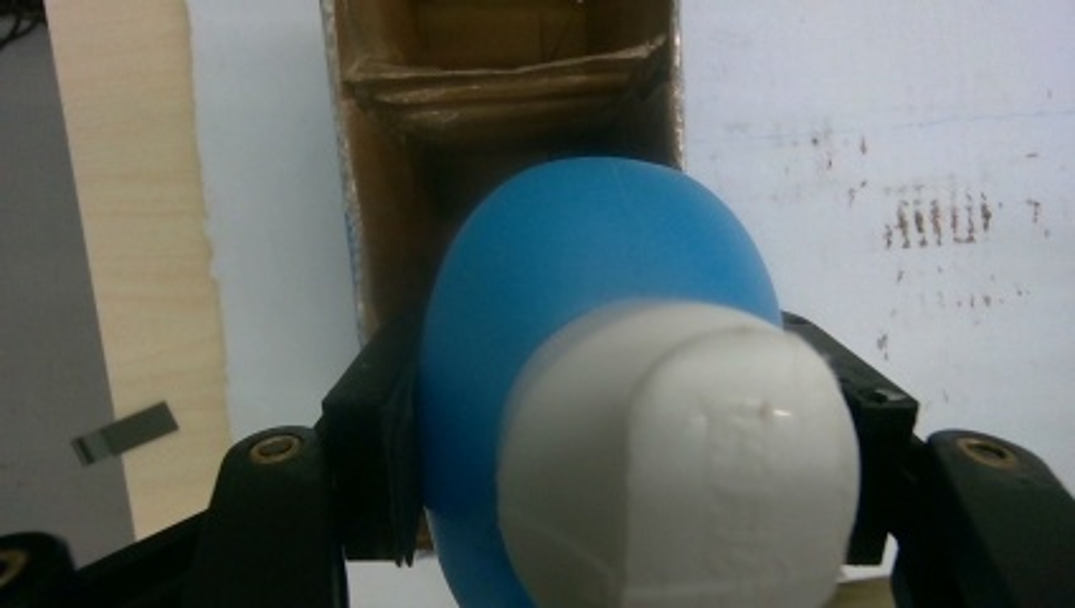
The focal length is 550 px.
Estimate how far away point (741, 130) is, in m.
0.34
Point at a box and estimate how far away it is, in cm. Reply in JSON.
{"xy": [490, 87], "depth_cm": 19.1}
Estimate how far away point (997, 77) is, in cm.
34.4
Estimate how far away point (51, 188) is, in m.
0.96
